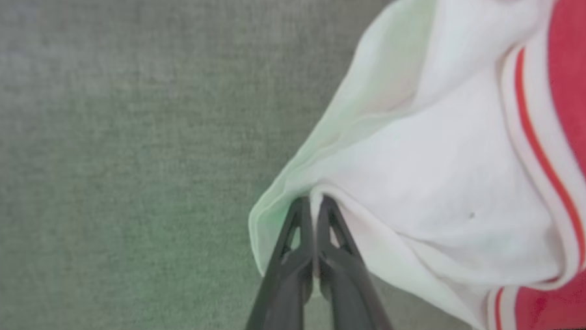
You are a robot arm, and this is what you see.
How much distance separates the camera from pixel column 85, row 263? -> 109 mm.
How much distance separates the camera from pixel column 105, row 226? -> 106 mm.
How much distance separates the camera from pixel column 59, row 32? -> 91 mm.
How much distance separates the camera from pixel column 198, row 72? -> 96 mm.
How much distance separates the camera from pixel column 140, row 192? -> 104 mm.
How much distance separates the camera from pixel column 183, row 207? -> 106 mm.
